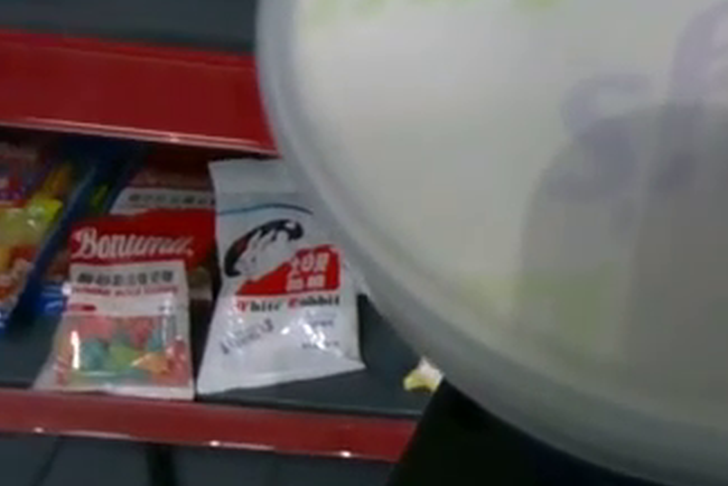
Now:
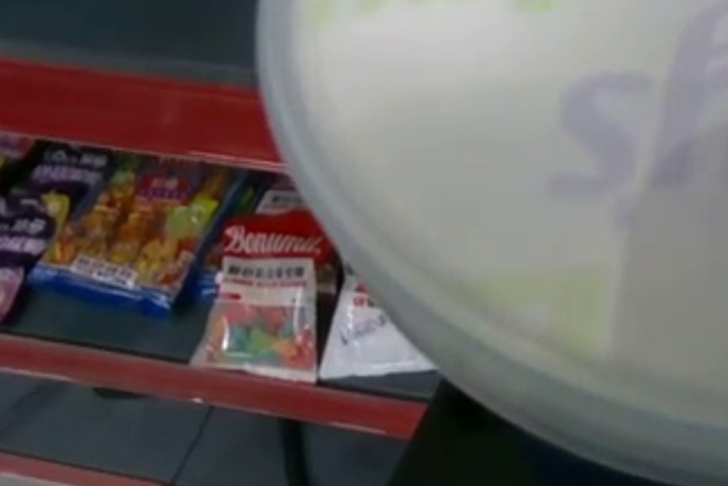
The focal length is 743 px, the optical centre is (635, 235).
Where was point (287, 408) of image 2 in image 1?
[158, 431]
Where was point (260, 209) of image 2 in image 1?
[116, 209]
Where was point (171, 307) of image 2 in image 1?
[5, 325]
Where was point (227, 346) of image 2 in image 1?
[80, 364]
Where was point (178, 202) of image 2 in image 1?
[9, 204]
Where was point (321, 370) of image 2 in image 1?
[198, 385]
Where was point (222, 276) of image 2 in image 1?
[71, 286]
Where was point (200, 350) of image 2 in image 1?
[46, 372]
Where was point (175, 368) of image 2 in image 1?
[16, 394]
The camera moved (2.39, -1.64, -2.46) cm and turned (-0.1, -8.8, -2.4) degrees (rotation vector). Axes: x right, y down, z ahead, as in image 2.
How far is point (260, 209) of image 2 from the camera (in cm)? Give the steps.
Same point in image 1: (116, 209)
Lens distortion: small
Without the rotation = (116, 209) rotated by (0.1, 8.8, 2.4) degrees = (272, 192)
Shift in y = 192 - 209 = -17 px
Pixels from centre = 192 - 235 = -43 px
Depth = (focal length * move down - pixels from centre * move ahead) / shift = (743 * (-1.64) - (-43) * (-2.46)) / (-17) = (-1218.52 - 105.78) / (-17) = -1324.3 / (-17) = 77.9 cm
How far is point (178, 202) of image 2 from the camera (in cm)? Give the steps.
Same point in image 1: (9, 204)
Lens distortion: small
Without the rotation = (9, 204) rotated by (0.1, 8.8, 2.4) degrees = (185, 185)
Shift in y = 185 - 202 = -17 px
Pixels from centre = 185 - 235 = -50 px
Depth = (focal length * move down - pixels from centre * move ahead) / shift = (743 * (-1.64) - (-50) * (-2.46)) / (-17) = (-1218.52 - 123) / (-17) = -1341.52 / (-17) = 78.9 cm
